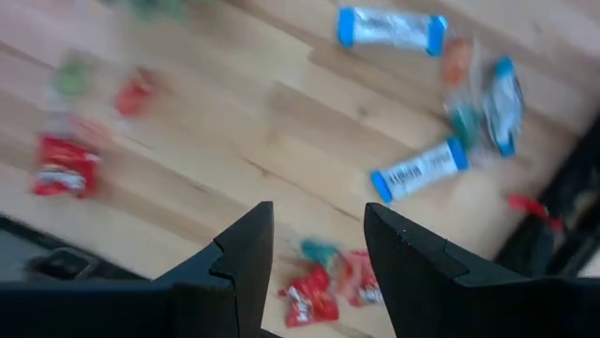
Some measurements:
Checking: how far is pixel (x=36, y=57) from my camera right now, in inches? -> 12.2 inches
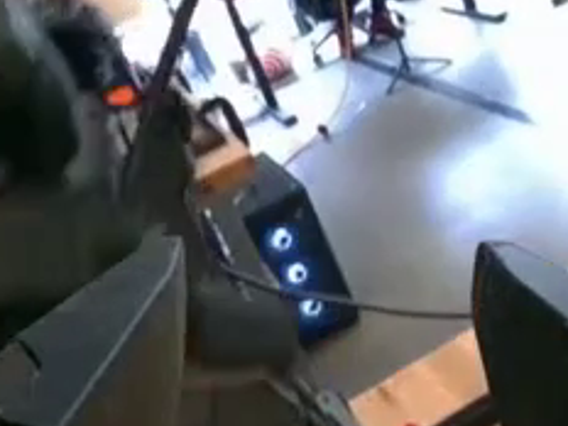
Checking: how far is pixel (x=312, y=179) from my camera right now, in inches? -> 145.2 inches
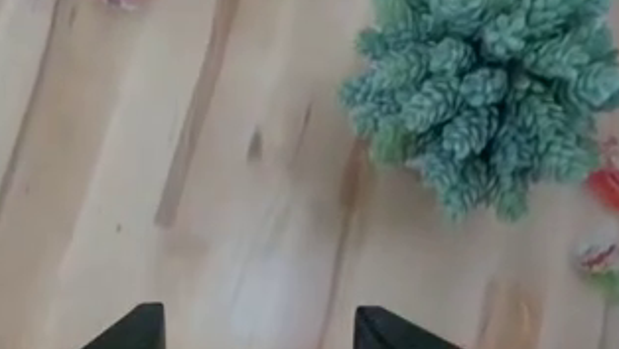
Checking: how far is pixel (x=89, y=113) from my camera right now, in inches? -> 15.1 inches
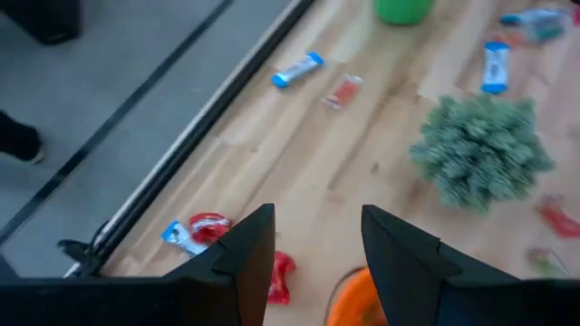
Checking: how far is pixel (x=265, y=252) from my camera right now, in inches? -> 3.2 inches
